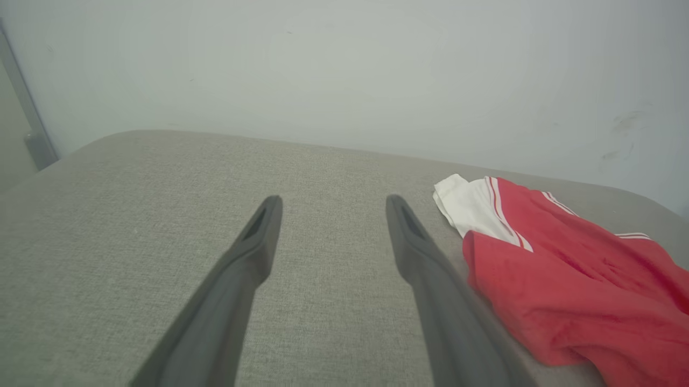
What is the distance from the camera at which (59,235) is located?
22.9 cm

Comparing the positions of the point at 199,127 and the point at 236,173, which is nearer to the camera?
the point at 236,173

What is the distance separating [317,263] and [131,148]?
1.132 ft

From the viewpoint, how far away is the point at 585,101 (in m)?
0.597

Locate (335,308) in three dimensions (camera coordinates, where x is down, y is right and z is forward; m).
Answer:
(0.098, -0.006, 0.208)

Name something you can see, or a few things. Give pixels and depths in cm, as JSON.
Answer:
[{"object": "garment", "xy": [564, 285], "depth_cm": 19.8}]

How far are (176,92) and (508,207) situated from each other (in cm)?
67.3

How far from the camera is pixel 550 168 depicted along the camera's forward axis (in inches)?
27.16

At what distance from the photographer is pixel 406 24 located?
0.516m

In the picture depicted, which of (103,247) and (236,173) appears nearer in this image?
(103,247)

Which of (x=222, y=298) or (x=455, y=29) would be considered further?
(x=455, y=29)

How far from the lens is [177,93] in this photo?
58.2 centimetres

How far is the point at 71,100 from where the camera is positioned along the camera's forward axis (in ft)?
1.920

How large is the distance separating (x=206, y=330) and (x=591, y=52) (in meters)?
0.818

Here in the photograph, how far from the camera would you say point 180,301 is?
0.644ft

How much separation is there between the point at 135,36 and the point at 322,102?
0.405 metres

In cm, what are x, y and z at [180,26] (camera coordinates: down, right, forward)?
(-31.7, -32.3, 51.2)

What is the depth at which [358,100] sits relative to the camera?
0.593 metres
